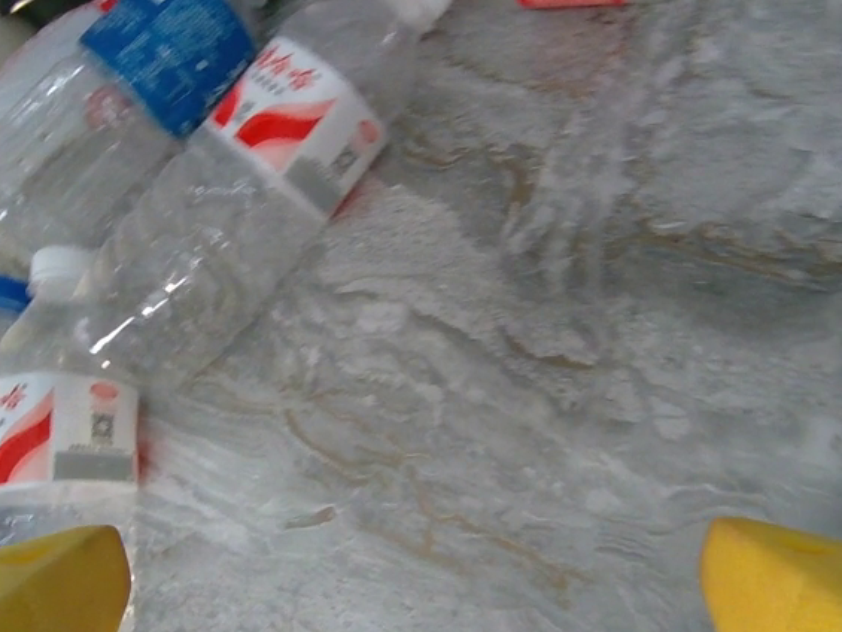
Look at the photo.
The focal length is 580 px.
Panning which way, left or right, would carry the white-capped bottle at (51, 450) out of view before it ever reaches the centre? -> right
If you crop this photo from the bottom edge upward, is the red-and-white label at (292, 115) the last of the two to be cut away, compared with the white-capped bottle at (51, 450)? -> yes
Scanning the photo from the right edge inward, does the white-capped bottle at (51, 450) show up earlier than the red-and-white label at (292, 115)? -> no
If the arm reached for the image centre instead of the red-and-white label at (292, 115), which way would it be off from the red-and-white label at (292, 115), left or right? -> right
